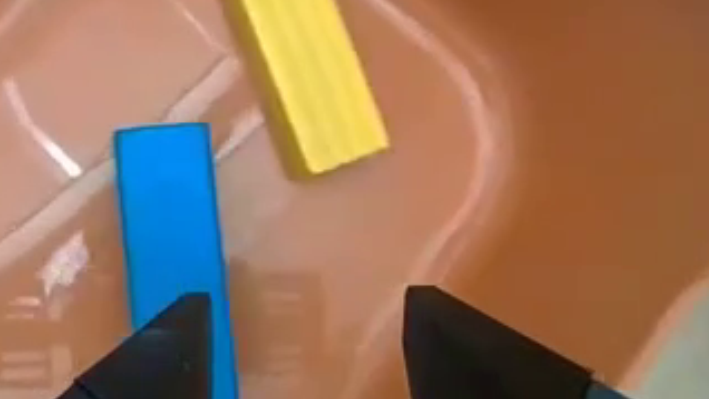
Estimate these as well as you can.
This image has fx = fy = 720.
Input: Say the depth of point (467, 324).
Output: About 0.094 meters.
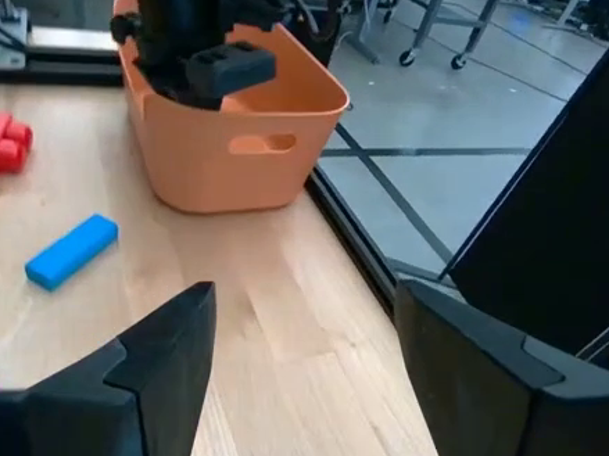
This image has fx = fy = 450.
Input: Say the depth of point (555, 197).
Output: About 1.340 meters.
